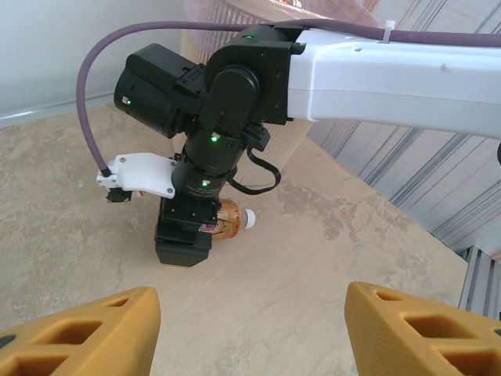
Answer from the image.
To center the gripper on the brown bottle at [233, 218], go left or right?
left
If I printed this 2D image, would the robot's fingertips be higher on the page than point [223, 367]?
yes
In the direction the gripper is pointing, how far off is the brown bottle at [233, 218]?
29.2 cm
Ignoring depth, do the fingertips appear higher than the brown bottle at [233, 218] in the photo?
no
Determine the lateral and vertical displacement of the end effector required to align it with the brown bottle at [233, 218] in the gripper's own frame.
left: 2.2 cm, then down: 15.5 cm
